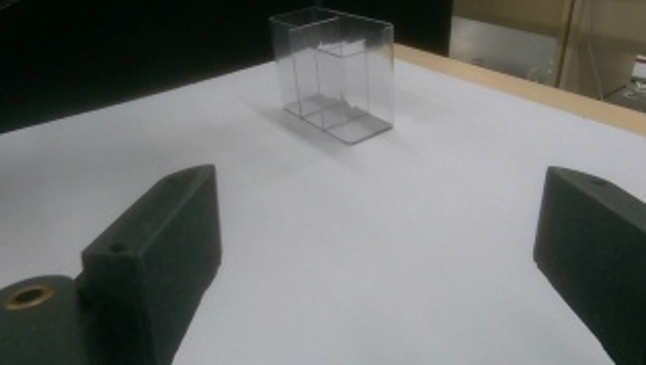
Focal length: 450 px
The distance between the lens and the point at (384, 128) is 43 centimetres.
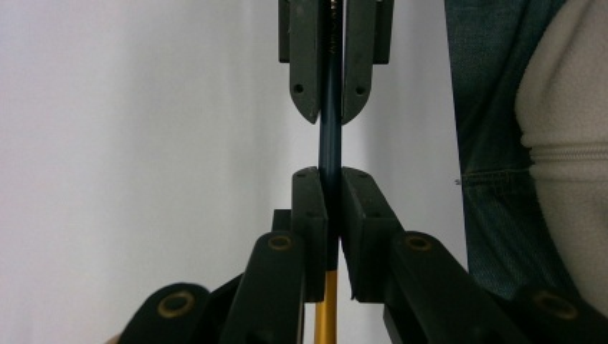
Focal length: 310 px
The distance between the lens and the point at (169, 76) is 20 centimetres.
